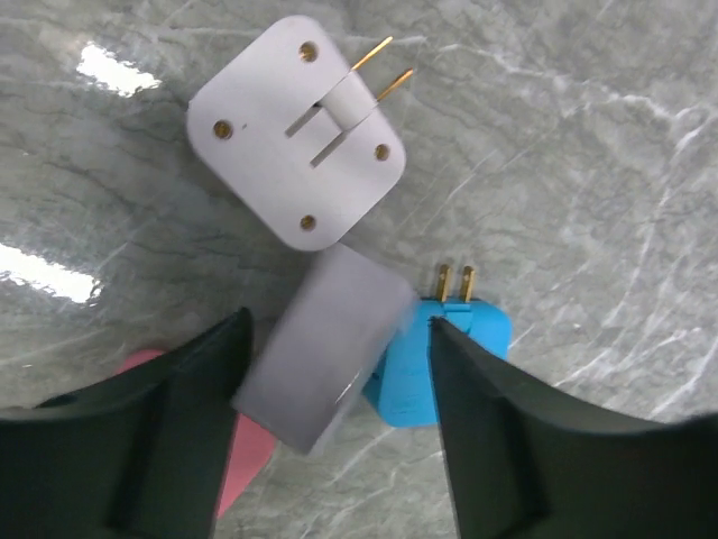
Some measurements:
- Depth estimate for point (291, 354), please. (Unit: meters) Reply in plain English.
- Measured from the camera, point (291, 354) is 0.122 m away.
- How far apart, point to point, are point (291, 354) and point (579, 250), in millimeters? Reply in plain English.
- The real-world distance between point (291, 354) and point (579, 250) is approximately 176 mm.
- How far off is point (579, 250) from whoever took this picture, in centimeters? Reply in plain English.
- Point (579, 250) sits 22.9 cm from the camera.
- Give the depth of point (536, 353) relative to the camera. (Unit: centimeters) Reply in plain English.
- Measured from the camera, point (536, 353) is 23.9 cm away.
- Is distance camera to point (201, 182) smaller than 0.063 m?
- no
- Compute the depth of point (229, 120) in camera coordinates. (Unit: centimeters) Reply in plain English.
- Point (229, 120) is at a depth of 13.2 cm.
